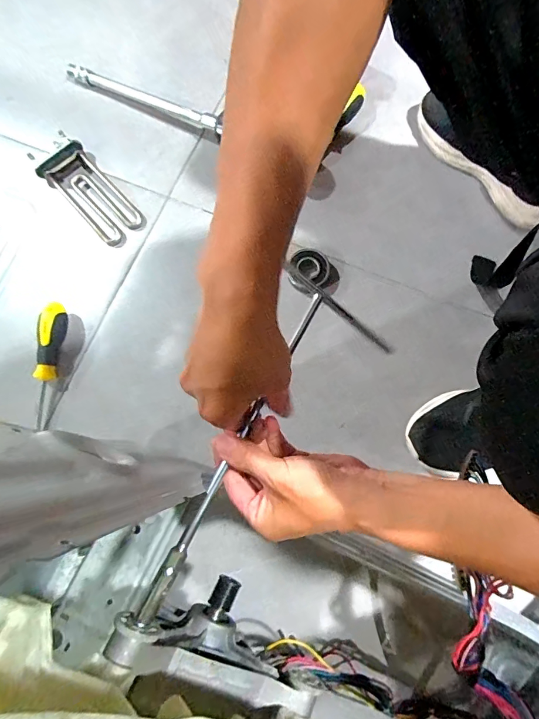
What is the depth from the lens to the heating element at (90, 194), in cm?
56.5
